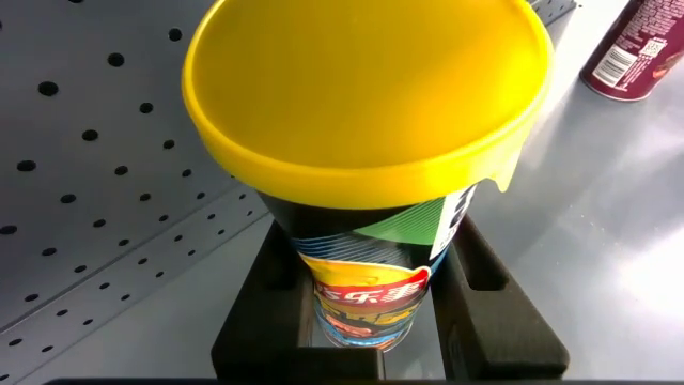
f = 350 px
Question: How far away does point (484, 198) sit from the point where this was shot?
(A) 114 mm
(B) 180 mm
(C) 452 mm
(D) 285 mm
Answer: D

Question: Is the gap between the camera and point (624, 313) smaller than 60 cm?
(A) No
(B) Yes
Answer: B

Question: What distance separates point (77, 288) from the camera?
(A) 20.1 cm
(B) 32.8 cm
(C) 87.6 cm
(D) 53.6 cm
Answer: A

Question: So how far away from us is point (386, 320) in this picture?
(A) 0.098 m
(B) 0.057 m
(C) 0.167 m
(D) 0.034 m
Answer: A

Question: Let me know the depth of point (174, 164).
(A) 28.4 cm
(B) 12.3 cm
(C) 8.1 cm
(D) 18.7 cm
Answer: D

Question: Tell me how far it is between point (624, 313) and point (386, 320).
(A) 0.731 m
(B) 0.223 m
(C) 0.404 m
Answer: B

